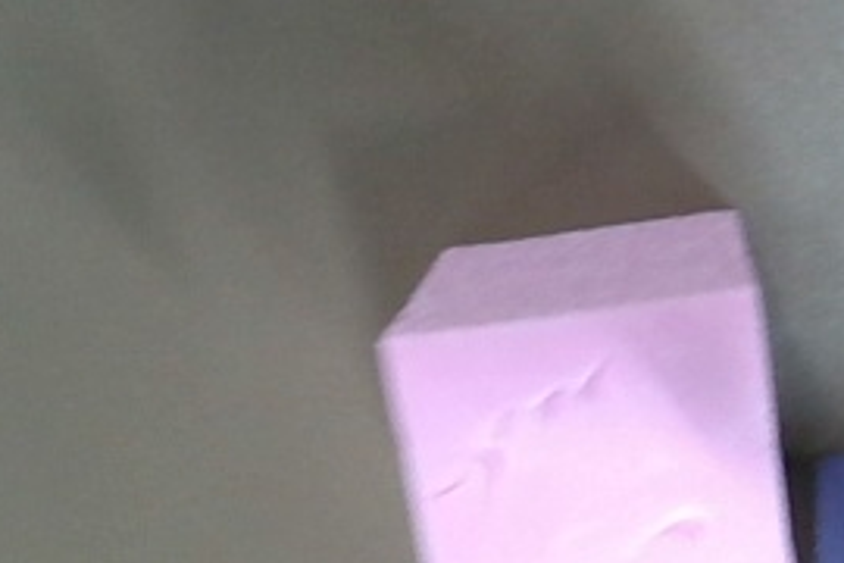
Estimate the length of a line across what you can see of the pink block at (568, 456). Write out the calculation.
Actual span ~ 6.0 cm
Edge pixels: (403, 478), (775, 430)
Span in pixels = sqrt((775 - 403)**2 + (478 - 430)**2) = 375 px
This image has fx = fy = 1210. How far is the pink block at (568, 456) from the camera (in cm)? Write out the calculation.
Depth = focal length * actual span / span in pixels = 1210 * 6.0 / 375 = 19.4 cm
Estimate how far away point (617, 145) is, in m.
0.240
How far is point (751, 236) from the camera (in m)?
0.242
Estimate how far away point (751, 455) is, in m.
0.189
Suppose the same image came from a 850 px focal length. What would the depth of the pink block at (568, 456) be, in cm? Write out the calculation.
Depth = focal length * actual span / span in pixels = 850 * 6.0 / 375 = 13.6 cm
